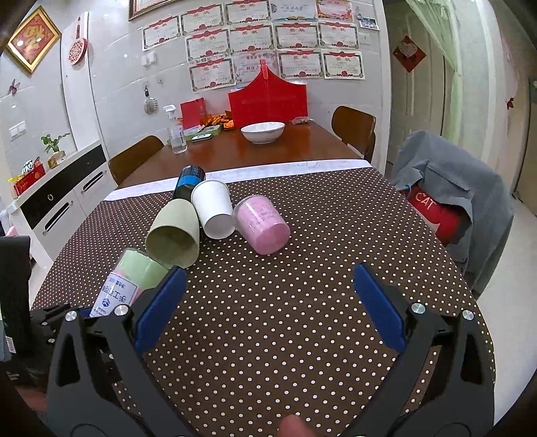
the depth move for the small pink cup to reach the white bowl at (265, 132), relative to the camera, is farther
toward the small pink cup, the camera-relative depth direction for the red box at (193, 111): closer
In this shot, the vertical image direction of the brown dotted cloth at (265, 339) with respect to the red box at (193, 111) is down.
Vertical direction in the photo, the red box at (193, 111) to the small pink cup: down.
